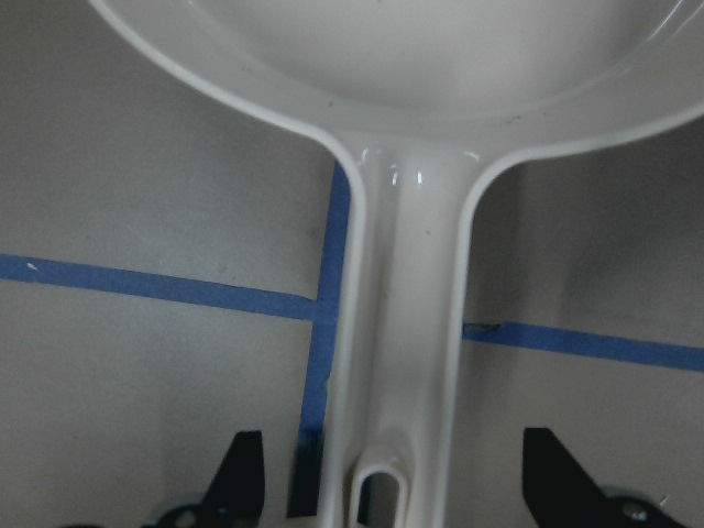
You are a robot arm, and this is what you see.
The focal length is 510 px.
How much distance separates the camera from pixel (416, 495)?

around 13.2 cm

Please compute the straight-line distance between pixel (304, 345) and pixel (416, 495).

around 8.5 cm

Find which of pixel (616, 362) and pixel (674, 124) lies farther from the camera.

pixel (616, 362)

